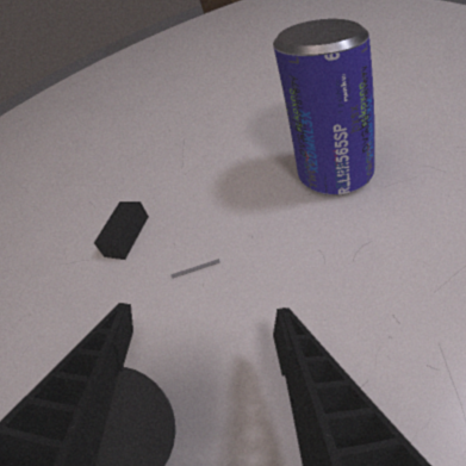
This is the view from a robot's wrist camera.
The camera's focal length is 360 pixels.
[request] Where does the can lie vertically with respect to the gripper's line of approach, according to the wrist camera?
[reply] 9.6 cm up
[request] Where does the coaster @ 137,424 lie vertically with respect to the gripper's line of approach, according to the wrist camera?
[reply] 7.2 cm down
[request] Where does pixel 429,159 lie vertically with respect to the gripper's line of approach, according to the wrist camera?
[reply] 5.3 cm up
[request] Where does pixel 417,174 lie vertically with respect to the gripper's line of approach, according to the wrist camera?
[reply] 4.2 cm up
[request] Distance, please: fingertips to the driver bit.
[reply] 9.2 cm
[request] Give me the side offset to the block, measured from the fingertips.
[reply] 6.8 cm to the left
